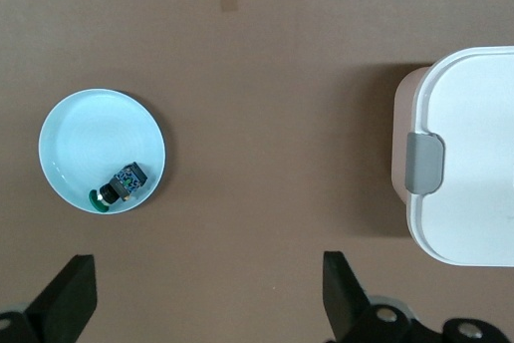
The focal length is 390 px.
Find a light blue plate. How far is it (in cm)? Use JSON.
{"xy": [97, 131], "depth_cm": 56.5}
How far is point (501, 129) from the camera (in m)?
0.40
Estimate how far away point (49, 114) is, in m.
0.55
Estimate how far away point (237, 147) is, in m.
0.56
